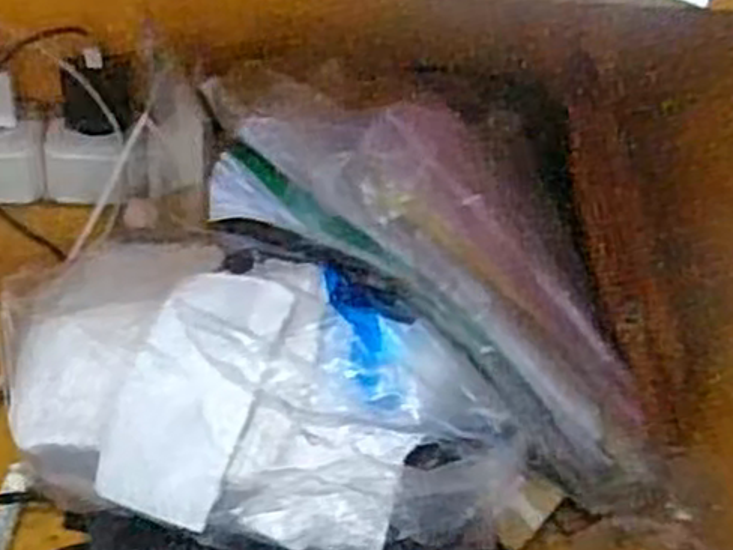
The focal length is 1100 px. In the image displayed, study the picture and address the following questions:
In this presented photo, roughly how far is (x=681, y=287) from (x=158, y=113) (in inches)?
15.33

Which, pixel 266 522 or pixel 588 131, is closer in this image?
pixel 266 522

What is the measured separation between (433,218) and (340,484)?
176 mm

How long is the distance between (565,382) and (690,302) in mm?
105

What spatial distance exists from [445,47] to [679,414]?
0.949 feet

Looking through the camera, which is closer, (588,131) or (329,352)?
(329,352)

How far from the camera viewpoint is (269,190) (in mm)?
624

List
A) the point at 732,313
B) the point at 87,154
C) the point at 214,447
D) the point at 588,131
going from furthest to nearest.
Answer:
the point at 87,154 > the point at 588,131 > the point at 732,313 > the point at 214,447

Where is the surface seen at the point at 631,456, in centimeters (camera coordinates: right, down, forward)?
(15.5, 10.6, 65.4)

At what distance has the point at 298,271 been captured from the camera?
0.599 metres

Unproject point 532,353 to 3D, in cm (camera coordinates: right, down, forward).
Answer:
(9.5, 4.5, 63.7)

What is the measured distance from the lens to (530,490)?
2.190 feet

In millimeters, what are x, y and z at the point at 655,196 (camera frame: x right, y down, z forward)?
(183, -50, 717)

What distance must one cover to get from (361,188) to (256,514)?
190 mm

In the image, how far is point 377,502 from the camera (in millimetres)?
549

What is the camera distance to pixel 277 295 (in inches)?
22.58

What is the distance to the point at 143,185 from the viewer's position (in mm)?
828

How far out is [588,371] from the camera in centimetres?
67.4

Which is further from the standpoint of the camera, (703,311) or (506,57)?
(506,57)

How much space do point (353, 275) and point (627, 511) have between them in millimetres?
216

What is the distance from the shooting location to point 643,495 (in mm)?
653

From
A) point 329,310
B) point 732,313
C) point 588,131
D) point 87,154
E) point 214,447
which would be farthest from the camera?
point 87,154

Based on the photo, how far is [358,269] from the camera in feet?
2.038
